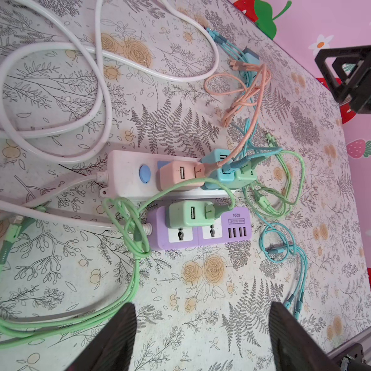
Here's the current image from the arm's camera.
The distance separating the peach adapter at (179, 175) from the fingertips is 0.144 metres.
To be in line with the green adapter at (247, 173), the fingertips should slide 0.061 metres to the right.
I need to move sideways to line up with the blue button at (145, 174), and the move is 0.065 metres to the left.
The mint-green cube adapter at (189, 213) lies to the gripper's left.
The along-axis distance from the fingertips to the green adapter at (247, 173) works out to 0.198 metres.
